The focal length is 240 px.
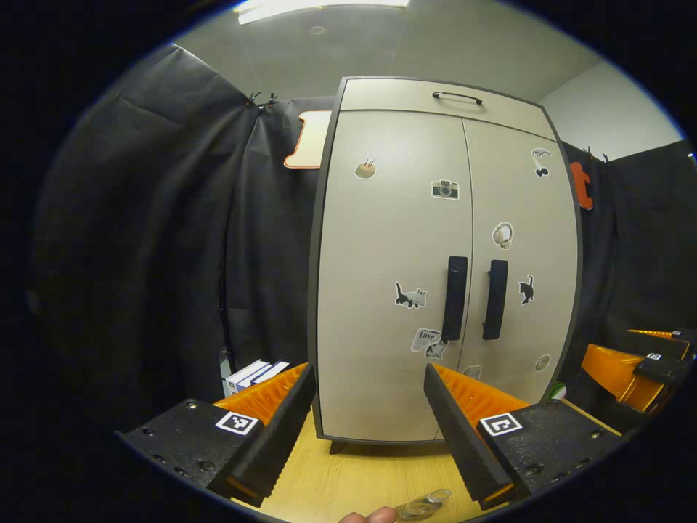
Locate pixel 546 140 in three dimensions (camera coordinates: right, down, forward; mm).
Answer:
(422, -311, 297)

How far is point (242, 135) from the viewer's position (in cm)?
65.4

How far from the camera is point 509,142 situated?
0.314 metres

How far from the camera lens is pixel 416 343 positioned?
32.6 cm

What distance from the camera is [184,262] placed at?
54.7 cm

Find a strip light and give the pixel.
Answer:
(318, 0)

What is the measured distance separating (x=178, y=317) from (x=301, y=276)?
1.390 ft

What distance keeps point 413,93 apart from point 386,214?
32.2 centimetres

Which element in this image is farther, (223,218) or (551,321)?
(223,218)

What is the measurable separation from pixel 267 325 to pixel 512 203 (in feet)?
2.536

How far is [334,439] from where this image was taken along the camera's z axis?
33.7 centimetres

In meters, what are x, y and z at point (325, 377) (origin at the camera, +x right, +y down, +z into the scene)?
(-0.043, 0.219, 0.344)

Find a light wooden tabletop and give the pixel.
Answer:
[359, 479]

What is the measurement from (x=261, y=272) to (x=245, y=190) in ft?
1.029

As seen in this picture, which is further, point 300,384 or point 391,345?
point 391,345

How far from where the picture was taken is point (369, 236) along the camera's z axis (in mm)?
343

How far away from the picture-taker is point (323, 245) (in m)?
0.352

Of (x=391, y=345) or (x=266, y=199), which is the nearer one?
(x=391, y=345)

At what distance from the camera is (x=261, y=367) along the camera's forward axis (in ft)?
1.712
